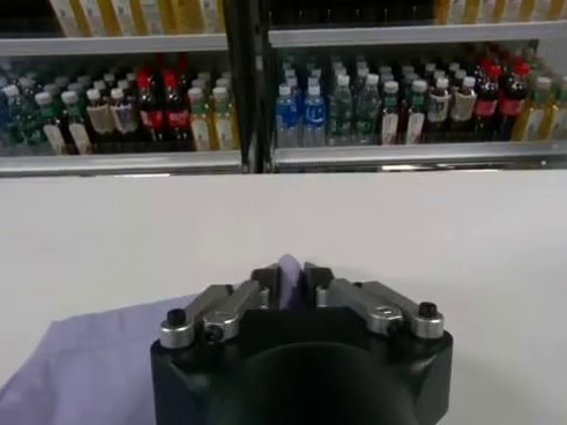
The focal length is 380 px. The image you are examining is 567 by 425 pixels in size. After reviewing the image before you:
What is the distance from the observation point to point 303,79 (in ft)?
3.761

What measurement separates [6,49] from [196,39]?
471 millimetres

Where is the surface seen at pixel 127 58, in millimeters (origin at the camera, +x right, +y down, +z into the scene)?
(-493, -488, 1221)

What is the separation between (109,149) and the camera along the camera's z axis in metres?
1.170

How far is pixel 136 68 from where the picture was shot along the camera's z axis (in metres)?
1.216

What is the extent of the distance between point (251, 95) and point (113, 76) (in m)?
0.480

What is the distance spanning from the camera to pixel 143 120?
44.24 inches

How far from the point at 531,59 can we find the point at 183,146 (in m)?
1.125

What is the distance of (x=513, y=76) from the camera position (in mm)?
1021

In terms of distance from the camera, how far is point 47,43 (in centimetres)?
97.0

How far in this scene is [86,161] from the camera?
1.113 metres

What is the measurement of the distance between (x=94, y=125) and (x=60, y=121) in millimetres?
99

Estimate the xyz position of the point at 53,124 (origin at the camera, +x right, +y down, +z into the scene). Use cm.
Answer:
(-66.9, -25.7, 113.3)

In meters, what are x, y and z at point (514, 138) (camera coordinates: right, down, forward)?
(0.704, -0.227, 1.109)

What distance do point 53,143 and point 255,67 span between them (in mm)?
665

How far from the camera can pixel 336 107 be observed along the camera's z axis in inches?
42.99

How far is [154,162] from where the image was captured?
1112 millimetres

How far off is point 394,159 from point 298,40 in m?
0.424
